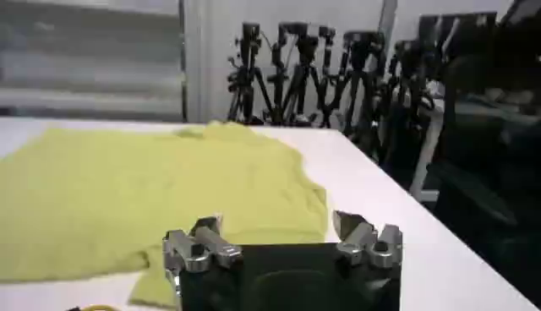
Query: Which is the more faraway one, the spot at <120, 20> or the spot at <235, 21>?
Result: spot at <235, 21>
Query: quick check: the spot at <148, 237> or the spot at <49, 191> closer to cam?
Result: spot at <148, 237>
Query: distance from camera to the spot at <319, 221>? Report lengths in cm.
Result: 32.7
